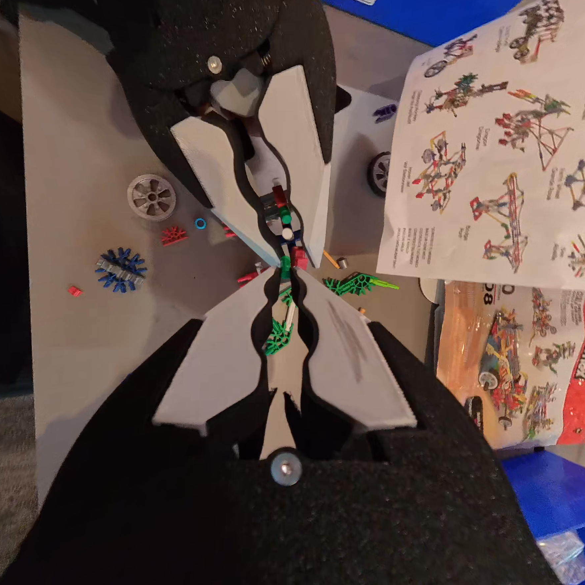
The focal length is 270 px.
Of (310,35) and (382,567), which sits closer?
(382,567)

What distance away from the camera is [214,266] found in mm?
252

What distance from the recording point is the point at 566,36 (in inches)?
6.26

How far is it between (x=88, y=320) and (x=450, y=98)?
325mm

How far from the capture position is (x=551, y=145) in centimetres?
16.1

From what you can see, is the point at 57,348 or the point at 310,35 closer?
the point at 310,35

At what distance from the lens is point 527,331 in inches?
13.81

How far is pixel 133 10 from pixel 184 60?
22 millimetres

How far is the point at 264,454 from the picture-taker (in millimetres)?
275

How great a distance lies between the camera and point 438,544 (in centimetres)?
4.2

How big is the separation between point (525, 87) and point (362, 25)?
0.635ft

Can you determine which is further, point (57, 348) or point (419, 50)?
point (419, 50)

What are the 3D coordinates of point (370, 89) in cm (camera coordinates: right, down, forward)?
(8.0, -20.9, 28.2)

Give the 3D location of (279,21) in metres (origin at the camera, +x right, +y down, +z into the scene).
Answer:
(-0.006, -0.106, 0.107)

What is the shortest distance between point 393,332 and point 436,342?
5.3cm

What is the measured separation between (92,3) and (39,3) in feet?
0.147

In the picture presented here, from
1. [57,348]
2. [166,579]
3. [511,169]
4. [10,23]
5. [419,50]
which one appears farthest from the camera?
[10,23]

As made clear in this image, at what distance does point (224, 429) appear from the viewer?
0.064 metres

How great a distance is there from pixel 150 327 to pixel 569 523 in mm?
435

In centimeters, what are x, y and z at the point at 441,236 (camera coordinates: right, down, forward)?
(10.2, -3.8, 18.7)

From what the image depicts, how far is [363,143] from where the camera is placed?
0.284 metres

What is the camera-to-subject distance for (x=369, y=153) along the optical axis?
0.940ft

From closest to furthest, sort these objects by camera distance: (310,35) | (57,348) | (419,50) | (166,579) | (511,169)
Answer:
(166,579) < (310,35) < (511,169) < (57,348) < (419,50)
